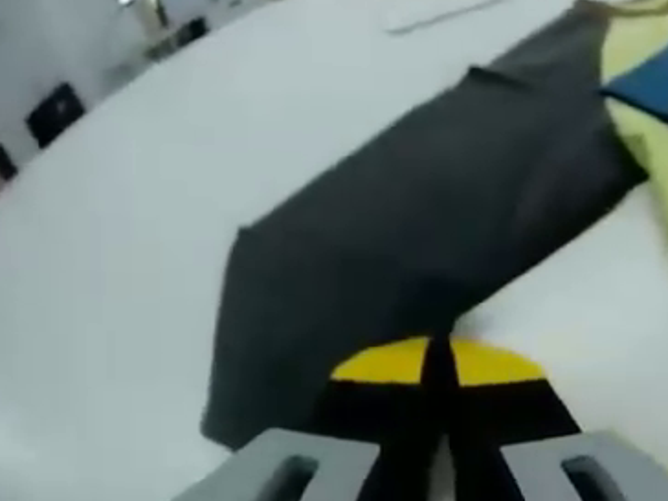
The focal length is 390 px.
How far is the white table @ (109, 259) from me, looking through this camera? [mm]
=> 307
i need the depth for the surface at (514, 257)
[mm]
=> 138
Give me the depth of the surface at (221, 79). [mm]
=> 494
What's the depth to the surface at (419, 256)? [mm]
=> 157
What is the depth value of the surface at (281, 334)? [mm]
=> 161
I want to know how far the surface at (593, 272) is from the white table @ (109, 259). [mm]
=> 350
